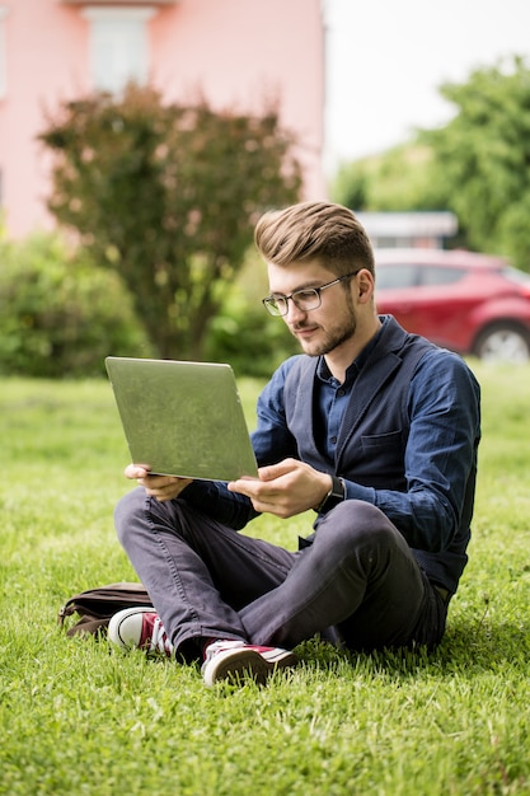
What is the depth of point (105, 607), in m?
3.72
